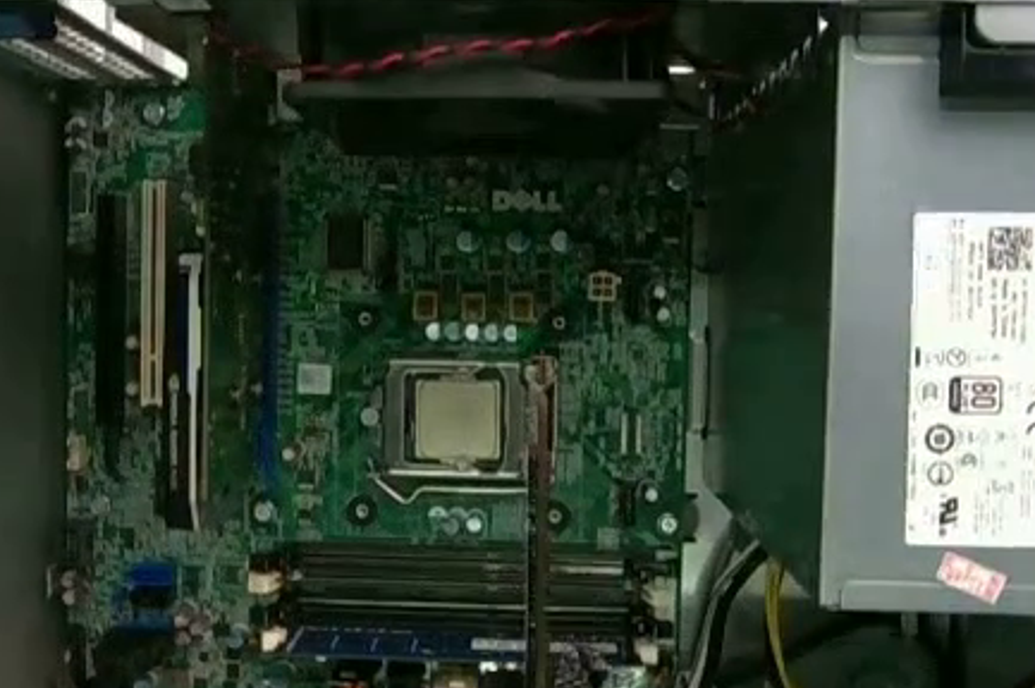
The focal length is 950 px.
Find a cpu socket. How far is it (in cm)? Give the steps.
Position in the image: (455, 421)
Endpoints: (451, 485), (458, 361)
Size in the image = sqrt((458 - 451)^2 + (485 - 361)^2) = 124 px
Real size: about 4.8 cm
Distance from the camera = focal length * real size / size in the image = 950 * 4.8 / 124 = 36.8 cm
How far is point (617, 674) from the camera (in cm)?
36.8
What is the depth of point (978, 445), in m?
0.219
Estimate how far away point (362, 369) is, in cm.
36.9
